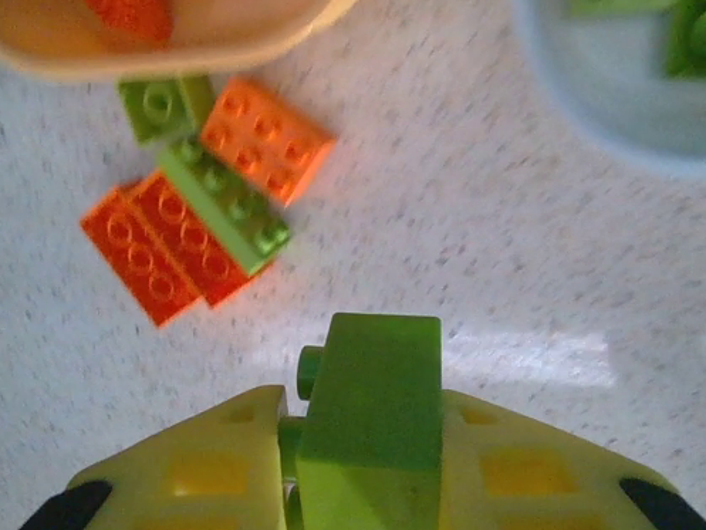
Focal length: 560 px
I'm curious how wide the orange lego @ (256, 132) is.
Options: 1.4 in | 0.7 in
1.4 in
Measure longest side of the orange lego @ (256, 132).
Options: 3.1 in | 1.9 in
1.9 in
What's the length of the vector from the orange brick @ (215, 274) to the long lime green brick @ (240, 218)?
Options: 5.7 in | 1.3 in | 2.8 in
1.3 in
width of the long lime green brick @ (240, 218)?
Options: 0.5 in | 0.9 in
0.9 in
